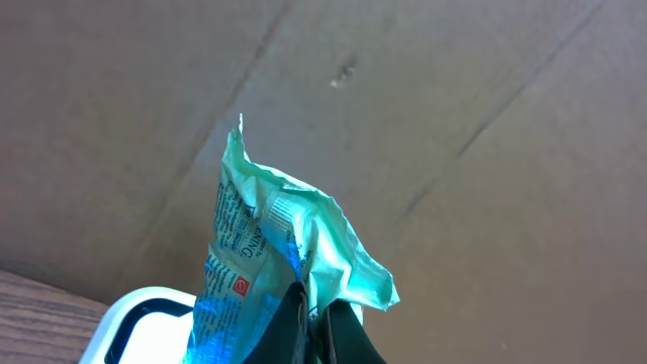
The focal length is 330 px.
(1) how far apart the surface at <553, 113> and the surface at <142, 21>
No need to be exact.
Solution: about 25 cm
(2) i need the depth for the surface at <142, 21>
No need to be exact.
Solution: about 17 cm
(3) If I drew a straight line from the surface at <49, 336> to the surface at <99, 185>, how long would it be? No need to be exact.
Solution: about 9 cm
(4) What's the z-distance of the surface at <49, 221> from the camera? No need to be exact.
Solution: about 20 cm
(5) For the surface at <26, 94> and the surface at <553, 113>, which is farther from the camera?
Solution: the surface at <553, 113>
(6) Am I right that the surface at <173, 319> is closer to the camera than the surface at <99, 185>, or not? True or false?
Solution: true
